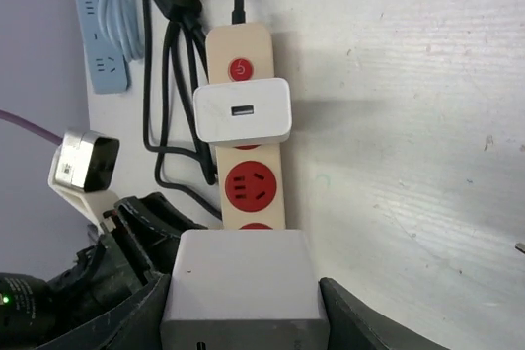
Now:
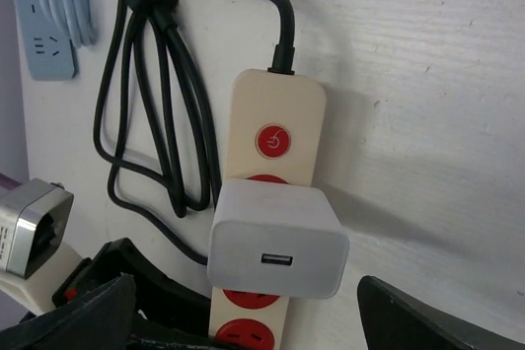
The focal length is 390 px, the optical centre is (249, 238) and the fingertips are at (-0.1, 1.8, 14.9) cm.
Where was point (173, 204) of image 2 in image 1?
[204, 174]
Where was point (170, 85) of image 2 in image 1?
[198, 75]
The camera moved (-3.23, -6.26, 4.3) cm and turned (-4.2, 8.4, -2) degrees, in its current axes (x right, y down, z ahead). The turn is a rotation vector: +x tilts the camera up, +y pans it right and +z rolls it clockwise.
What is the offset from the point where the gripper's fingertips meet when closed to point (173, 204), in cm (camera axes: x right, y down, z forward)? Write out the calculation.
Same point in image 1: (204, 174)
Lens distortion: small
Without the rotation = (204, 174) rotated by (4.2, -8.4, 2) degrees = (146, 139)
Parallax in y = 139 - 204 = -65 px
Pixels from centre = 139 - 238 = -99 px
Depth = (focal length * move down - pixels from centre * move ahead) / parallax = (390 * (-6.26) - (-99) * 4.3) / (-65) = (-2441.4 - (-425.7)) / (-65) = -2015.7 / (-65) = 31.0 cm
Right of the camera = (x - centre x) * depth / focal length = (173 - 249) * 31.0 / 390 = -6.0 cm
Down from the camera = (y - centre y) * depth / focal length = (204 - 238) * 31.0 / 390 = -2.7 cm
From the fingertips = (right, down, depth) - fingertips = (-6.0, -2.7, 31.0) - (-0.1, 1.8, 14.9) = (-5.9, -4.5, 16.1) cm
Between the fingers? no
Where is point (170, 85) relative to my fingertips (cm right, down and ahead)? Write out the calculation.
Same point in image 1: (198, 75)
Lens distortion: small
Without the rotation = (198, 75) rotated by (4.2, -8.4, 2) degrees = (142, 32)
Parallax in y = 32 - 85 = -53 px
Pixels from centre = 32 - 238 = -206 px
Depth = (focal length * move down - pixels from centre * move ahead) / parallax = (390 * (-6.26) - (-206) * 4.3) / (-53) = (-2441.4 - (-885.8)) / (-53) = -1555.6 / (-53) = 29.4 cm
Right of the camera: about -6.0 cm
Down from the camera: about -11.7 cm
From the fingertips = (right, down, depth) - fingertips = (-6.0, -11.7, 29.4) - (-0.1, 1.8, 14.9) = (-5.9, -13.5, 14.5) cm
Between the fingers? no
